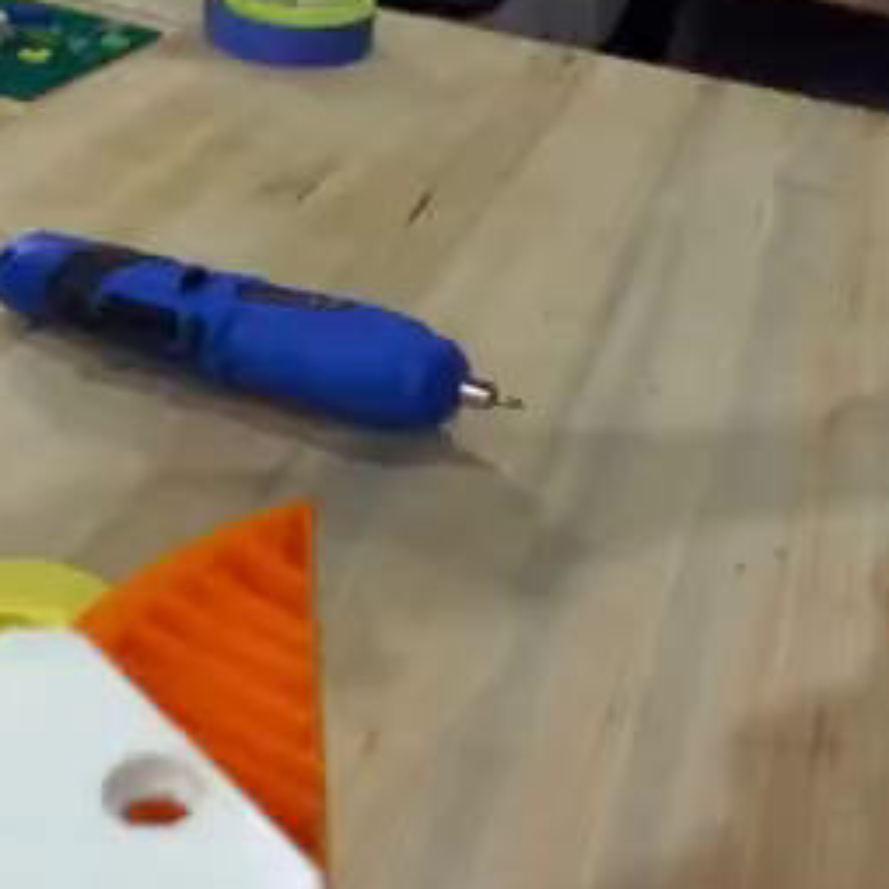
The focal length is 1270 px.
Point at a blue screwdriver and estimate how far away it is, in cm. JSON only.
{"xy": [320, 355], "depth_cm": 48.8}
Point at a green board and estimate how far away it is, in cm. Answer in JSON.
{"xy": [57, 43], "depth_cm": 83.4}
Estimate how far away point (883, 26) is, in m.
1.717
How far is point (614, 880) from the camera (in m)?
0.345
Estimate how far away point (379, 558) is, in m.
0.446
